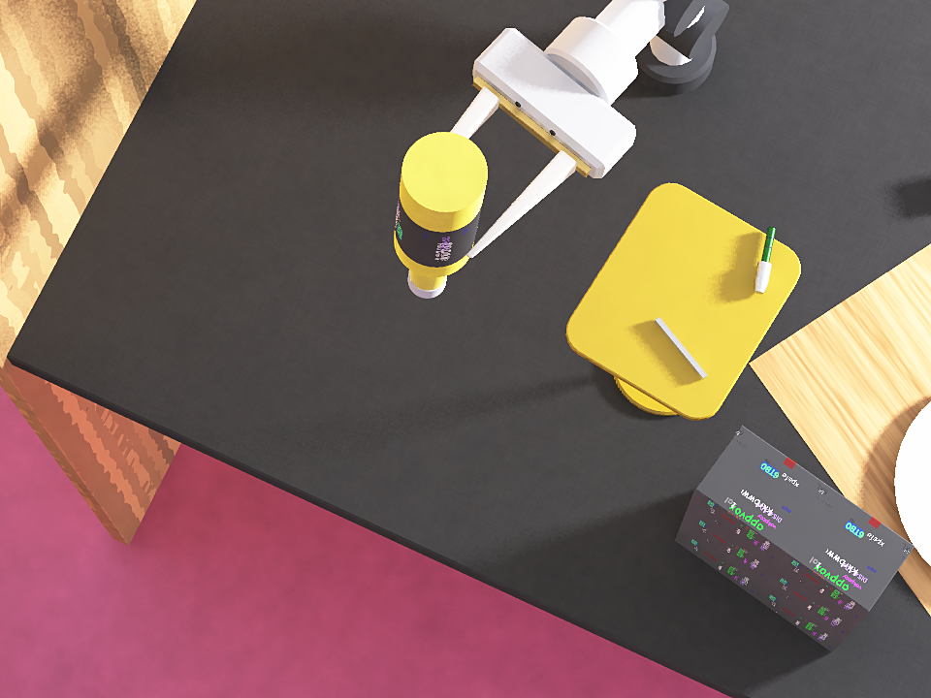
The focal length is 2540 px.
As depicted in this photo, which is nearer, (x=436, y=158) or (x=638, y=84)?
(x=436, y=158)

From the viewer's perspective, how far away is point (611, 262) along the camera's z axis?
6.460 feet

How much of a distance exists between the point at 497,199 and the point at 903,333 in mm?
364

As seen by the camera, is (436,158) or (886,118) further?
(886,118)

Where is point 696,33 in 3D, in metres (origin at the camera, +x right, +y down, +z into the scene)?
(0.190, -0.259, 2.088)

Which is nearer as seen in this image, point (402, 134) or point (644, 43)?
point (644, 43)

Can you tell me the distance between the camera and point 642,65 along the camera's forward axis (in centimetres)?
218.0

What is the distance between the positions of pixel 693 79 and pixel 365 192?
0.979 ft

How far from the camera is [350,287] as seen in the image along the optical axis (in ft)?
7.100

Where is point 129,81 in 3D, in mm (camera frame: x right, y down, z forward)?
(-284, -226, 2148)

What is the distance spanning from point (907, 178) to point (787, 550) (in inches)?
17.30

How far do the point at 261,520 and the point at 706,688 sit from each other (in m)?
0.546

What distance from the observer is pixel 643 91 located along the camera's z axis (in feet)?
7.248

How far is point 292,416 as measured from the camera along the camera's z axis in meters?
2.135

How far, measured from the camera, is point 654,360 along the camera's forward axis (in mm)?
1948

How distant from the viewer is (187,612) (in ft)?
9.543

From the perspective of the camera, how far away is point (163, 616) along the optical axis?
2908 millimetres
